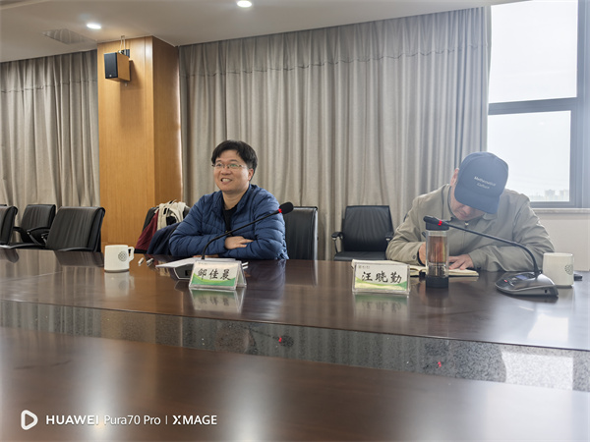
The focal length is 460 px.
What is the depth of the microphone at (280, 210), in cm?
150.3
